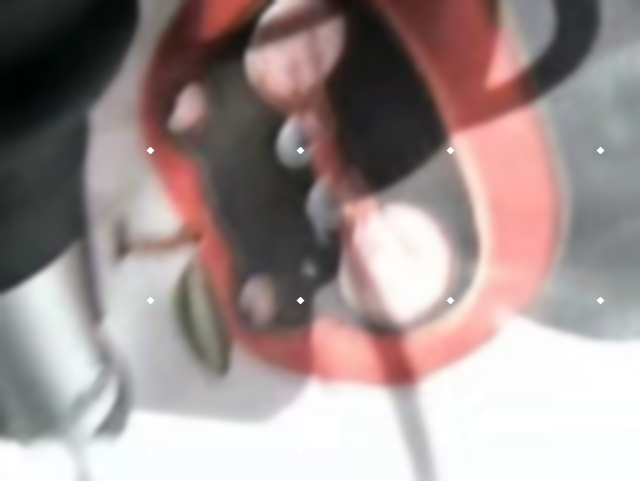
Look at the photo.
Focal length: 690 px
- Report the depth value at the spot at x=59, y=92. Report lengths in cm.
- 6.2 cm
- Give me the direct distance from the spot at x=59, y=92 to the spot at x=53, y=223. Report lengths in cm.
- 2.0 cm
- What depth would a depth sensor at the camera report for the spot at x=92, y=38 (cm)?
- 6.3 cm
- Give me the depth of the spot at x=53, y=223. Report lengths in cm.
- 7.8 cm
